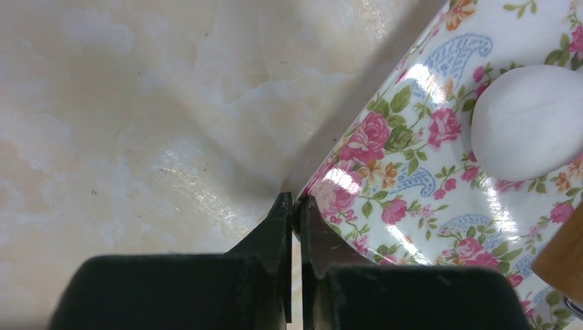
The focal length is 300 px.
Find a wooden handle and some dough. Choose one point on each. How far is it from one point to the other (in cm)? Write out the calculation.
Wooden handle: pixel (557, 266), depth ≈ 12.2 cm
Dough: pixel (527, 120), depth ≈ 12.6 cm
Difference across the image ≈ 6.2 cm
Depth difference = 12.6 − 12.2 = 0.4 cm
Distance = √(difference across the image² + depth difference²) = √(6.2² + 0.4²) = 6.2 cm
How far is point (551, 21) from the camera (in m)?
0.133
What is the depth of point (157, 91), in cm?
12.6
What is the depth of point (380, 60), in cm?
13.3
